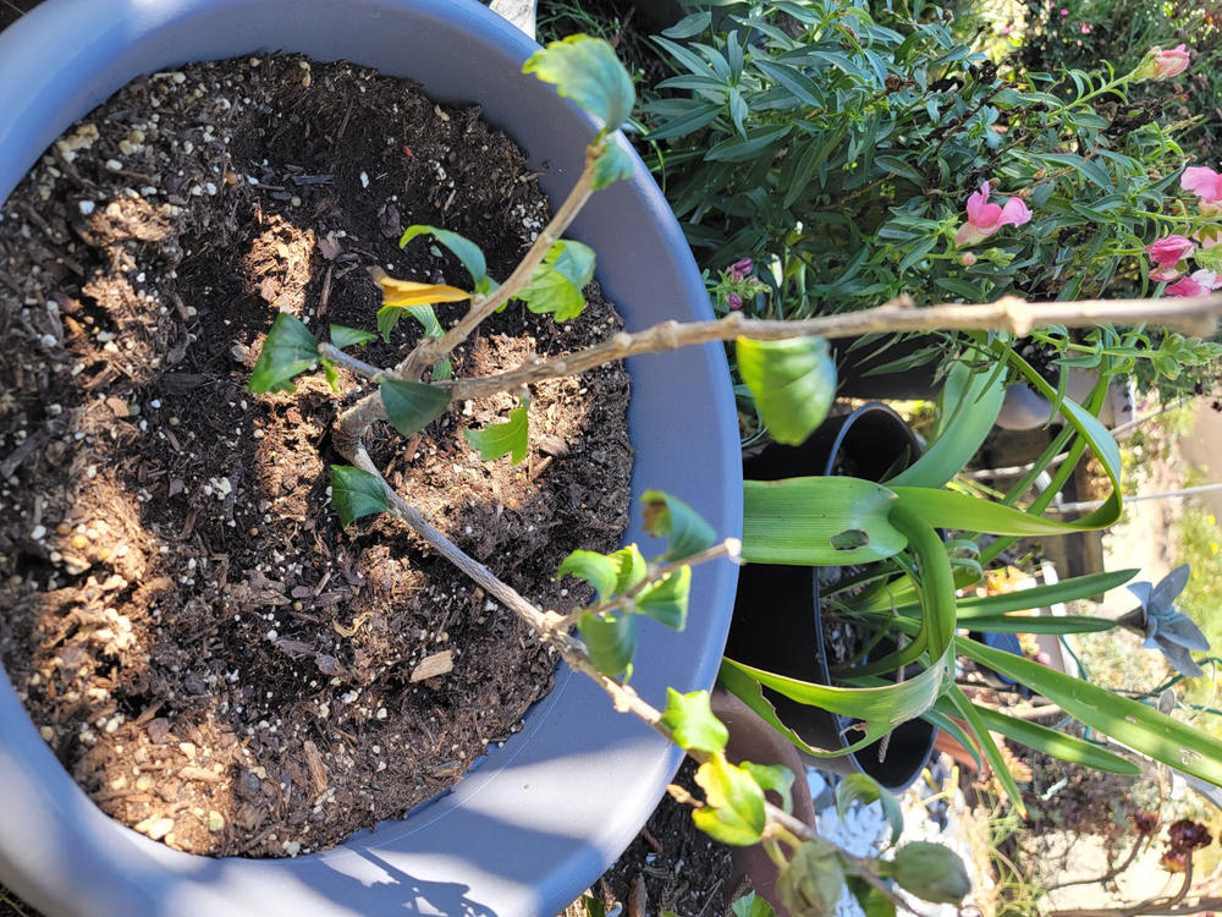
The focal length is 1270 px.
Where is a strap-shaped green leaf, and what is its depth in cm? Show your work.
Position in the image: (1057, 743)
Edges: (976, 710), (1139, 773)
Apparent size = sqrt((1139 - 976)^2 + (773 - 710)^2) = 175 px
Actual size: about 11.8 cm
Depth = focal length * actual size / apparent size = 1270 * 11.8 / 175 = 85.6 cm
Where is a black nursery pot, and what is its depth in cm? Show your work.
Position in the image: (796, 597)
Edges: (821, 428), (829, 769)
Apparent size = sqrt((829 - 821)^2 + (769 - 428)^2) = 341 px
Actual size: about 23.8 cm
Depth = focal length * actual size / apparent size = 1270 * 23.8 / 341 = 88.6 cm
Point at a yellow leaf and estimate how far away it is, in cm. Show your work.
Position in the image: (414, 291)
Edges: (374, 281), (468, 298)
Apparent size = sqrt((468 - 374)^2 + (298 - 281)^2) = 96 px
Actual size: about 4.1 cm
Depth = focal length * actual size / apparent size = 1270 * 4.1 / 96 = 54.2 cm
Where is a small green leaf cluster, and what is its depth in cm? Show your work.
Position in the image: (639, 583)
Edges: (590, 659), (688, 508)
Apparent size = sqrt((688 - 590)^2 + (659 - 508)^2) = 180 px
Actual size: about 7.5 cm
Depth = focal length * actual size / apparent size = 1270 * 7.5 / 180 = 52.9 cm
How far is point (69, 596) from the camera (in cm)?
58.6
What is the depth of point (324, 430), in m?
0.689
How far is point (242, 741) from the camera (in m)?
0.650
